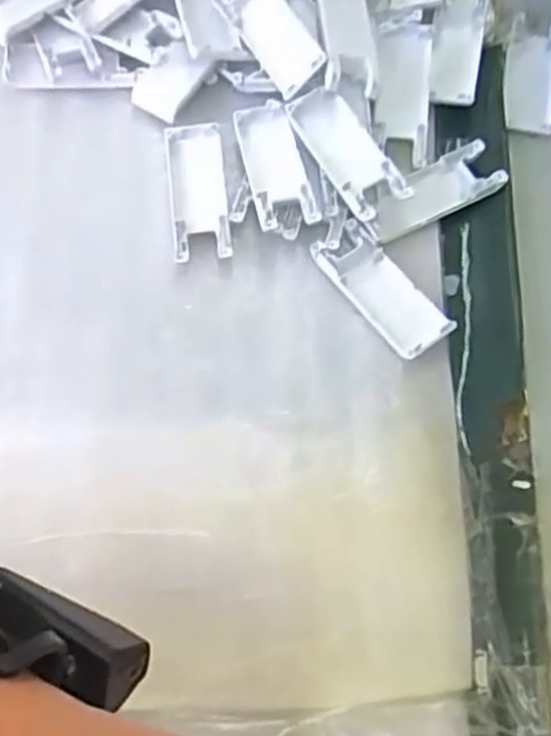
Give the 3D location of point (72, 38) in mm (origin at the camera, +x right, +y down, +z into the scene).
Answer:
(-152, -246, 582)

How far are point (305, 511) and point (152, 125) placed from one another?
307mm

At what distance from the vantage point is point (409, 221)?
0.55 meters

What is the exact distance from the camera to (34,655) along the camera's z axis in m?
0.23

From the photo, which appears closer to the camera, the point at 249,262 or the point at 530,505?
the point at 530,505

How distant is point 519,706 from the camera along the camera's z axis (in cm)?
43.3

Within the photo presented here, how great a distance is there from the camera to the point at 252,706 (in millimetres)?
424

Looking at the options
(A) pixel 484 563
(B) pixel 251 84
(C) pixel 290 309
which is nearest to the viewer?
(A) pixel 484 563

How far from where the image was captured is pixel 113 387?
0.48 meters

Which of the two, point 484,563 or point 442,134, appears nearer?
point 484,563

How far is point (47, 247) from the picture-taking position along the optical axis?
0.53 m

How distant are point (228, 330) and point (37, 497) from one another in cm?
16.2

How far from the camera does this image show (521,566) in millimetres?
466

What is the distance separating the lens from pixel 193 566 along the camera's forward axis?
0.45 meters

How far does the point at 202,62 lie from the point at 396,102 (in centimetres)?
14.3

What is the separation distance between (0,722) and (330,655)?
0.874ft

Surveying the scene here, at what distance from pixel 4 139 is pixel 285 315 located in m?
0.25

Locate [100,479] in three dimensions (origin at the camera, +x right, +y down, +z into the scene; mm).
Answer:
(-105, 67, 457)

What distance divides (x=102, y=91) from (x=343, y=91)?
17.9cm

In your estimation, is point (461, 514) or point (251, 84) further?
point (251, 84)

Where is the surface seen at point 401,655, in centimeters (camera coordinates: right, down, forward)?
(7.3, 16.5, 43.8)

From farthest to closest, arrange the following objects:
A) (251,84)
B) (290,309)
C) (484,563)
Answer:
(251,84), (290,309), (484,563)

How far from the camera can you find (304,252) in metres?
0.53
